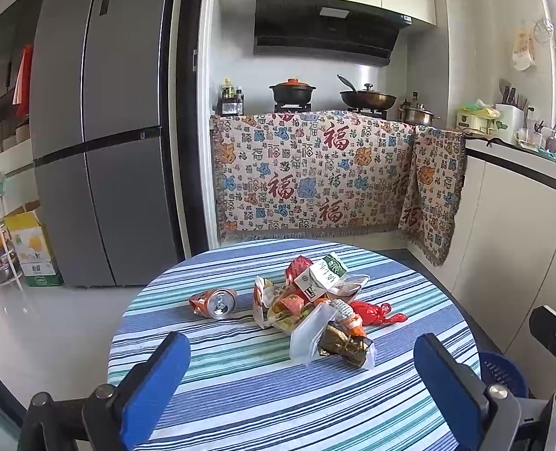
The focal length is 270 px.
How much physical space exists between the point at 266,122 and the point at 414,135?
70.7 cm

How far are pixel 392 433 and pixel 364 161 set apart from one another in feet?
3.756

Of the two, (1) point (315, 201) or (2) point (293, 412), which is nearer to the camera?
(2) point (293, 412)

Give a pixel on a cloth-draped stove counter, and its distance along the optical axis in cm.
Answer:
(314,174), 120.9 cm

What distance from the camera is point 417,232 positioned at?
4.110 ft

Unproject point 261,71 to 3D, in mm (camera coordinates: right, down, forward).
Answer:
(-121, -989, 1538)

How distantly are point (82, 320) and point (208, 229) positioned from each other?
89.6 cm

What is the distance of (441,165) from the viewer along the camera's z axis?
3.355 ft

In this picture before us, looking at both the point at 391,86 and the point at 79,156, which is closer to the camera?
the point at 79,156

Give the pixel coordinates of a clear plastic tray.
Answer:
(308, 339)

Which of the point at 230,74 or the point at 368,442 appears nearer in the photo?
the point at 368,442

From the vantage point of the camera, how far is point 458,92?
116.0cm

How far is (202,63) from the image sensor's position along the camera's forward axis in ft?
3.090

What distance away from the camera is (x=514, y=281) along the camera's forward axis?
2.107 feet

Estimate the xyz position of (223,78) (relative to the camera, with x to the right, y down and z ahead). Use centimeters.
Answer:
(-36.0, -94.5, 152.3)

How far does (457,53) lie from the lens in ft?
3.514

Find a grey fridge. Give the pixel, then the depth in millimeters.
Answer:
(94, 134), 1021 millimeters

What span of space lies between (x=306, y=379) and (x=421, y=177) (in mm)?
1128

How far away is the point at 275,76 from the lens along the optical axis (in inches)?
61.33

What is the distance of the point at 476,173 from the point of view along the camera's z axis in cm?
83.8

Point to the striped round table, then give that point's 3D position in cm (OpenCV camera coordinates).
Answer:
(261, 425), at (-2.5, 23.5, 25.7)

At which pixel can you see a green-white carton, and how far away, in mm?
[321,277], 409 mm

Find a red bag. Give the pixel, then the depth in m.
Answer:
(376, 315), 0.413 m
